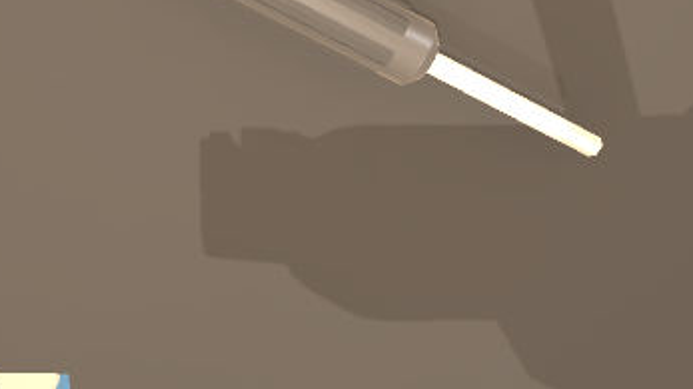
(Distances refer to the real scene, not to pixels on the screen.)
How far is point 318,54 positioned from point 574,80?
0.210 ft

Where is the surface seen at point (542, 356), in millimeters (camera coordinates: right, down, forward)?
(56, 46, 260)

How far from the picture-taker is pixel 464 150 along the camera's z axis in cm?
23.3

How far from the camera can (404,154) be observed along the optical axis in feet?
0.758

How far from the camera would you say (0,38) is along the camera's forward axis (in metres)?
0.206

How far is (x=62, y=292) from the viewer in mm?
233

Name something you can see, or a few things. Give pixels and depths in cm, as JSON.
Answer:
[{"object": "screwdriver", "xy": [318, 2], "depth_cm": 19.7}]

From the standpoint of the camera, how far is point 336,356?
25.2cm

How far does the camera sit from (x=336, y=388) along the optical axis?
10.07 inches

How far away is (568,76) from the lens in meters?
0.229

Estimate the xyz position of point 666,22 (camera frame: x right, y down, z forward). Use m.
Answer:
(0.076, -0.041, 0.227)

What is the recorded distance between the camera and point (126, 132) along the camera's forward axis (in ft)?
0.718
